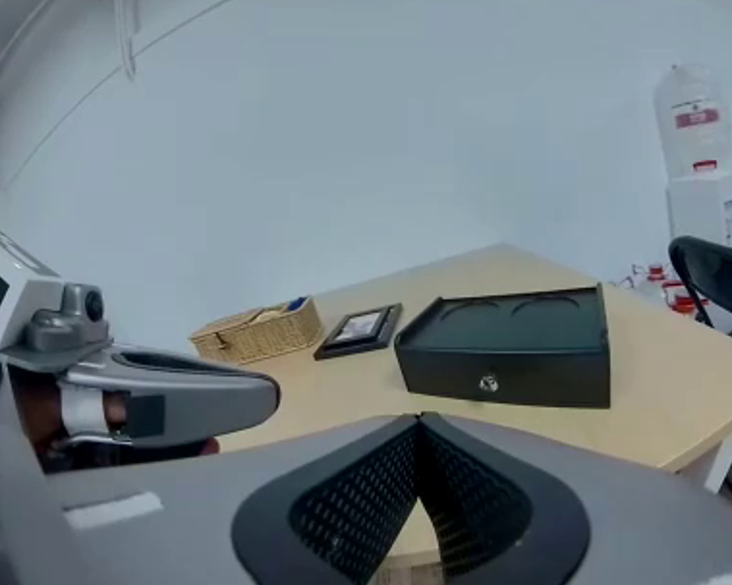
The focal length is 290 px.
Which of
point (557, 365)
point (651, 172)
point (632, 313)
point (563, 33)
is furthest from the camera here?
point (651, 172)

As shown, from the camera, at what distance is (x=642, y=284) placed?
0.836 m

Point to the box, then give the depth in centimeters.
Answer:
[503,342], 28.0 centimeters

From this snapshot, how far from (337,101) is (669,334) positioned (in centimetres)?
115.9

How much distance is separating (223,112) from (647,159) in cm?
179.6

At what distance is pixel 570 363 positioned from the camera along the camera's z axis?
224mm

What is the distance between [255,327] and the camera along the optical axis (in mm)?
660

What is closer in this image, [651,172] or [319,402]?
[319,402]

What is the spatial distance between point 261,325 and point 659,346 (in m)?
0.713

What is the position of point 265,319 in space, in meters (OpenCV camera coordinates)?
(-0.227, 0.061, 0.663)

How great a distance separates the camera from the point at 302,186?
1064mm

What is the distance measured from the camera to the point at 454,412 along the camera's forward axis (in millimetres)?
310

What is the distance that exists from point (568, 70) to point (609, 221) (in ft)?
2.141

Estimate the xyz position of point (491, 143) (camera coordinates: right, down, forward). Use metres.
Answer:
(0.447, -0.553, 0.928)

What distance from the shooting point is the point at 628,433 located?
177 millimetres

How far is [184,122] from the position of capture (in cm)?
105.5

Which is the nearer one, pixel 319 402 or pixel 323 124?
pixel 319 402

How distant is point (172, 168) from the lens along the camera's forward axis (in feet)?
3.654
